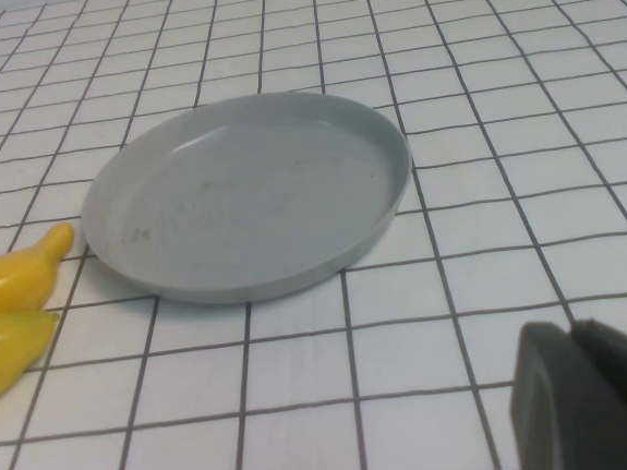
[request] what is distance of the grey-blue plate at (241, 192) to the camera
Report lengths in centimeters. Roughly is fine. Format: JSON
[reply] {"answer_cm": 40}
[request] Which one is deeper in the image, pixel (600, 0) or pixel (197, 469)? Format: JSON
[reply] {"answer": "pixel (600, 0)"}
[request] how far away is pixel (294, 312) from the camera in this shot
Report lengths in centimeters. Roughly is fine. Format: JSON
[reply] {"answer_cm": 32}
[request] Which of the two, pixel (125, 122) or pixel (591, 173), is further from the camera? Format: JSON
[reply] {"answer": "pixel (125, 122)"}
